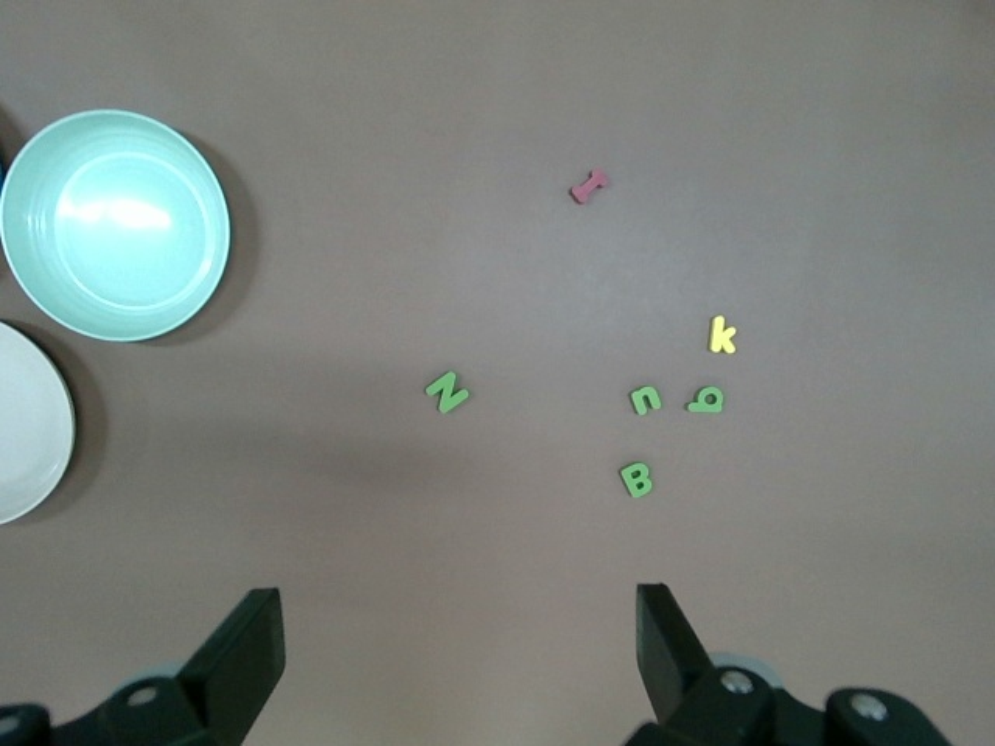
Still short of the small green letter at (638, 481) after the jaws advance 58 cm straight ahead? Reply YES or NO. NO
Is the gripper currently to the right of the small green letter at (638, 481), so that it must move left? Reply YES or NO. NO
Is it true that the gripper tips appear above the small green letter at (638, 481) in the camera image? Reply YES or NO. NO
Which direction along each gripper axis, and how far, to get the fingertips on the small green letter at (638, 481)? 14.5 cm right, then 8.8 cm down, then 39.9 cm forward
